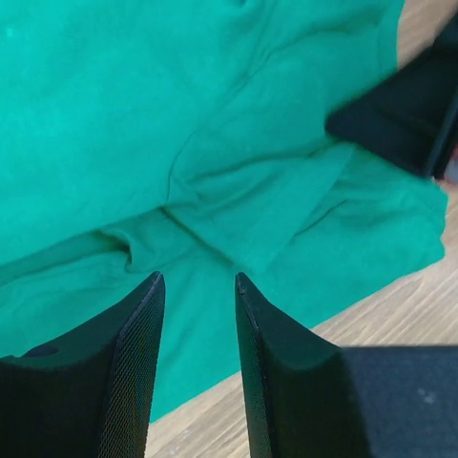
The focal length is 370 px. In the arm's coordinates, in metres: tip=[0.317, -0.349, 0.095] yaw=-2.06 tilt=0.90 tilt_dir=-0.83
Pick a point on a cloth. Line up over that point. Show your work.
Cloth: at (97, 143)
Going straight down, the gripper lands at: (155, 261)
Offset right in the image ≈ -0.032 m
Offset up in the image ≈ 0.064 m
Image right, in the arm's axes = (cos(yaw), sin(yaw)) = (cos(-2.06), sin(-2.06)) = (-0.470, -0.883)
Image up, in the arm's axes = (-sin(yaw), cos(yaw)) = (0.883, -0.470)
Move = offset right · image right + offset up · image up = -0.032 · (-0.470, -0.883) + 0.064 · (0.883, -0.470) = (0.072, -0.002) m
New position = tip + move = (0.317, -0.349) + (0.072, -0.002) = (0.389, -0.351) m
Length of the move = √(0.072² + (-0.002)²) = 0.072 m
Lined up before moving (within 0.02 m)? 0.072 ≥ 0.02, so no
